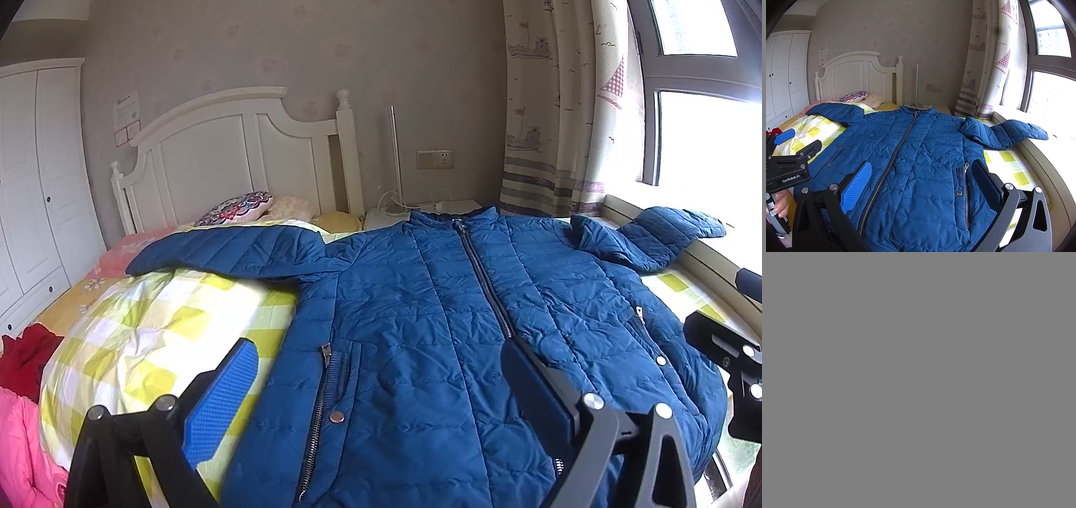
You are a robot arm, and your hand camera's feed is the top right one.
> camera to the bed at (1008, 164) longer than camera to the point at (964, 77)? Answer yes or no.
no
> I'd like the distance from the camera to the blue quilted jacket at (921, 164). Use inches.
12 inches
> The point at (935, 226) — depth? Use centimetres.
15 centimetres
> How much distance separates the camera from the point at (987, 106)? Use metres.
0.61 metres
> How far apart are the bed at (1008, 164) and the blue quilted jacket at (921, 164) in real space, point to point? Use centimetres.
29 centimetres
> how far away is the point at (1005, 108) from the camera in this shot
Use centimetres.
73 centimetres
